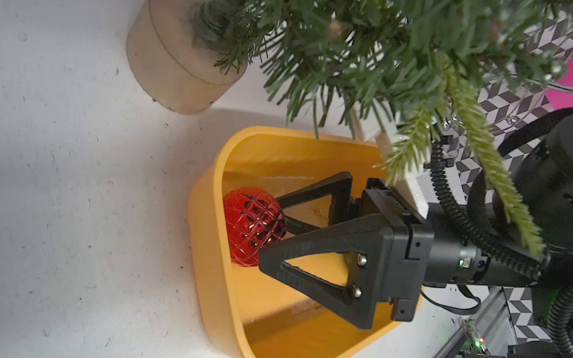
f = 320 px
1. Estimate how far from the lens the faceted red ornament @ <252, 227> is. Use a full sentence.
The faceted red ornament @ <252, 227> has a depth from the camera of 22.6 cm.
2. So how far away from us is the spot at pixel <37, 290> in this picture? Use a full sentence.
The distance between the camera and the spot at pixel <37, 290> comes out to 16.8 cm.
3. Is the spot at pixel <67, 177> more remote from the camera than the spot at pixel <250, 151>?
no
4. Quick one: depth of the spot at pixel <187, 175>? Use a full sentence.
The spot at pixel <187, 175> lies at roughly 25.3 cm from the camera.
